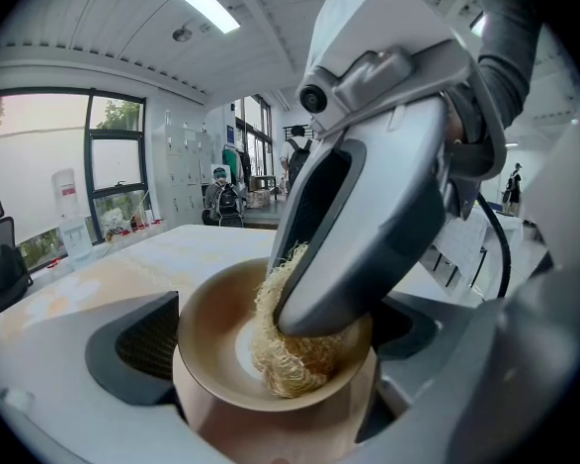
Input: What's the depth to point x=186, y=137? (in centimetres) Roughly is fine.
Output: Estimated at 168 centimetres.
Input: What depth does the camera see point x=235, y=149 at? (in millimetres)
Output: I'd say 3211 millimetres.
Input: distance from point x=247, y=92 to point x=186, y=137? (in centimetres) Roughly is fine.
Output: About 142 centimetres.
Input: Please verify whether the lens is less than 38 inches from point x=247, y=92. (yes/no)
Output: No.
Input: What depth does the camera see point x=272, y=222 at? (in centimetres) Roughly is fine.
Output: Depth: 265 centimetres.
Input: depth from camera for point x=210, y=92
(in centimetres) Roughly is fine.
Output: About 208 centimetres.
